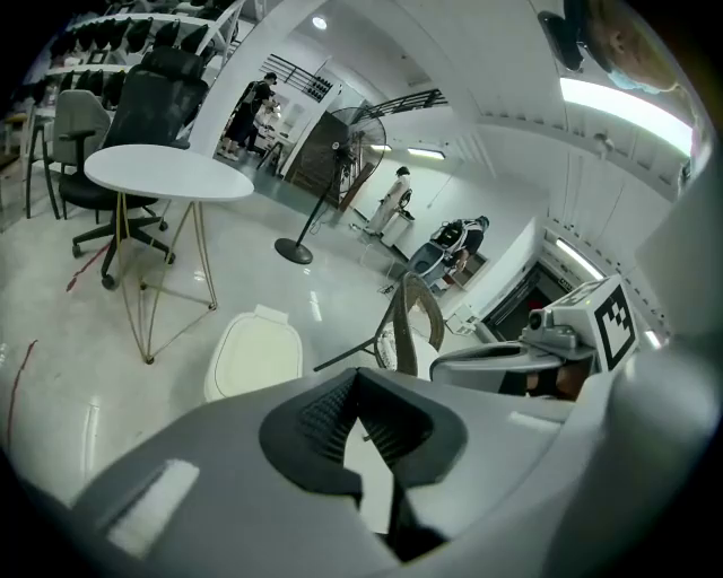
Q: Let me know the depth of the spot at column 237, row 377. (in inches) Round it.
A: Looks like 11 inches.
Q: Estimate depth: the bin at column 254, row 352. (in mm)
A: Its depth is about 355 millimetres.
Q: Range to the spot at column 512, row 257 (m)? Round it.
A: The camera is 2.35 metres from the spot at column 512, row 257.
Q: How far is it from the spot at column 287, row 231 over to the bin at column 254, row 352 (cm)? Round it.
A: Roughly 186 centimetres in a straight line.
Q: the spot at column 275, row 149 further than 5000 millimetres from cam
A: nope
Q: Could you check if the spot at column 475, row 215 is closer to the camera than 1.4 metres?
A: nope
